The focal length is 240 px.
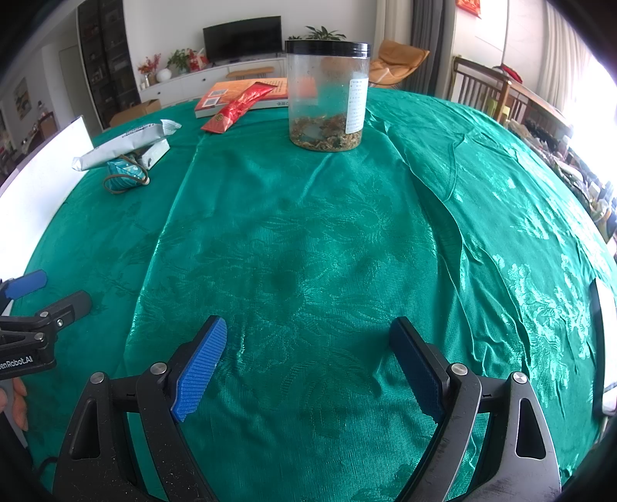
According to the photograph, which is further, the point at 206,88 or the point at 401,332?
the point at 206,88

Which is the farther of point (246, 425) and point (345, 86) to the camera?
point (345, 86)

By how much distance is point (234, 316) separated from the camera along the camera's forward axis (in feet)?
0.401

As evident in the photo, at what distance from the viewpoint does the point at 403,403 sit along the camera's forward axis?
91 millimetres

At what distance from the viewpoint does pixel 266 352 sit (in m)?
0.110

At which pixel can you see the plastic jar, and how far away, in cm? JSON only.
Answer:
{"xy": [327, 97], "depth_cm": 18.4}

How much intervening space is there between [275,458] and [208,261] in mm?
121

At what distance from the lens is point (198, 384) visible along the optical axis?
0.243ft

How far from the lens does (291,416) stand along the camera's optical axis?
0.296 feet

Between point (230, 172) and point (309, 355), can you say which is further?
point (230, 172)

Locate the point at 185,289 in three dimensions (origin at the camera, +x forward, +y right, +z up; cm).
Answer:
(13.2, -7.4, -2.1)

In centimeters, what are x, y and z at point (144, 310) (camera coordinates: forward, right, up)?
(12.2, -10.1, -3.5)

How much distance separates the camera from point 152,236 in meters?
0.161

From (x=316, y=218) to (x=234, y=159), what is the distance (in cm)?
12.2

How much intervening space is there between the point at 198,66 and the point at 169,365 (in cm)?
298.9

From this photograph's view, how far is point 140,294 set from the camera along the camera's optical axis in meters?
0.129

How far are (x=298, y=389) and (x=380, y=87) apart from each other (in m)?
2.033

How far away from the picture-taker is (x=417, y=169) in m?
0.208
